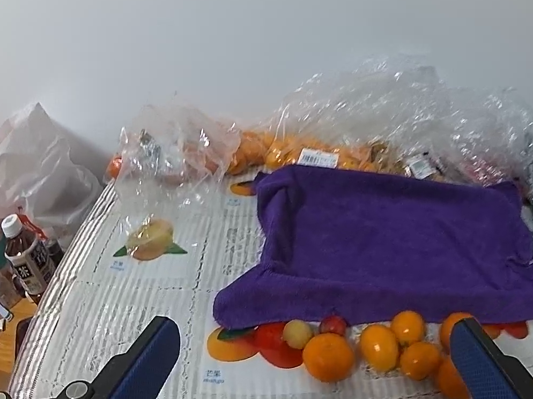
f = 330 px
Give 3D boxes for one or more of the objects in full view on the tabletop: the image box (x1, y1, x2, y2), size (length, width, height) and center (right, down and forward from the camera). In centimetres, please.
- orange fruit: [302, 333, 355, 383]; [3.6, 3.3, 2.7]; [4.5, 12.6, 23.3] cm
- orange fruit: [400, 341, 442, 381]; [2.8, 2.8, 2.6]; [12.0, 13.4, 22.3] cm
- orange fruit: [359, 324, 399, 373]; [3.8, 2.7, 2.5]; [8.9, 12.4, 23.8] cm
- orange fruit: [391, 310, 425, 347]; [2.7, 2.6, 2.6]; [11.9, 11.5, 25.1] cm

